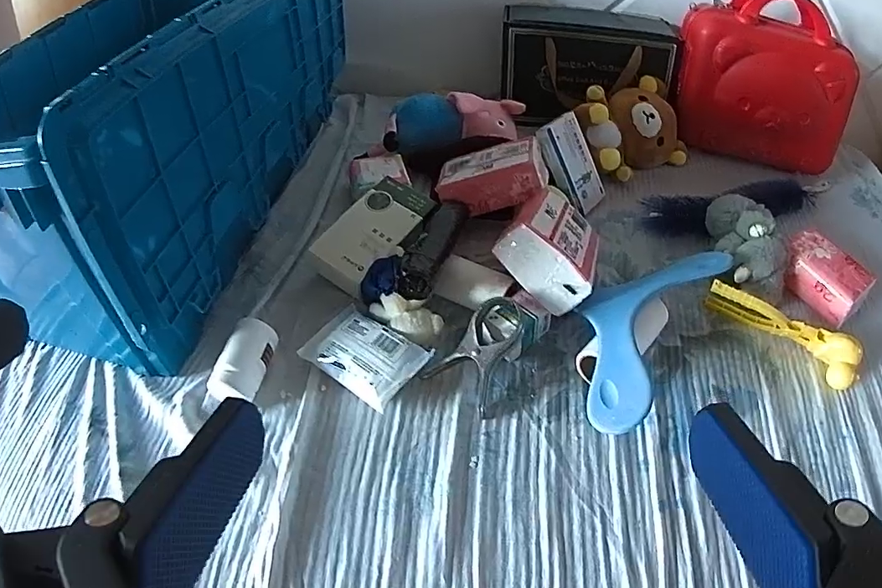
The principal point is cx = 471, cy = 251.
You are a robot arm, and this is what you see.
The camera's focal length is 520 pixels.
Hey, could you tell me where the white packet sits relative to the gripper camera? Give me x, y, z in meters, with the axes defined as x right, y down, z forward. (-0.106, 0.084, 0.454)
